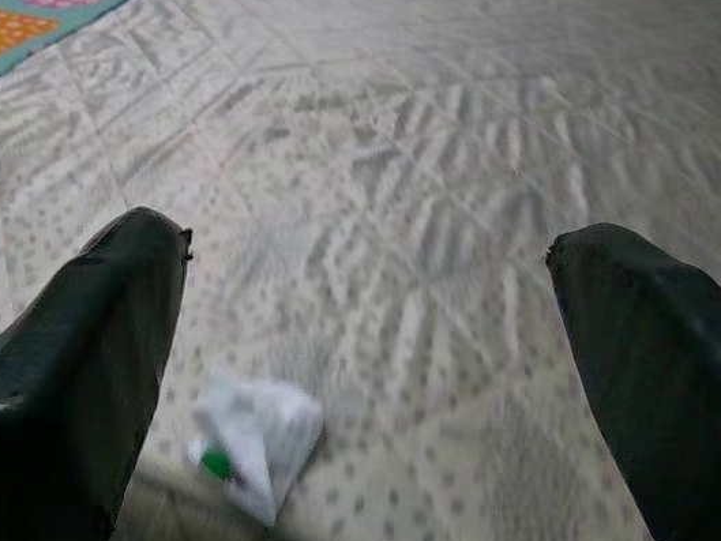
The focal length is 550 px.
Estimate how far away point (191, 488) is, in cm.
31.6
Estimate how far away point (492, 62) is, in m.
0.798
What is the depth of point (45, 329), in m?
0.062
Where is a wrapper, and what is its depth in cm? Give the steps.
Position in the image: (250, 442)
Opposite edges: (194, 409), (303, 467)
Apparent span = √((303 - 194)² + (467 - 409)²) = 123 px
Real span ≈ 7.2 cm
Distance = focal length × real span / apparent span = 550 × 7.2 / 123 = 32.2 cm
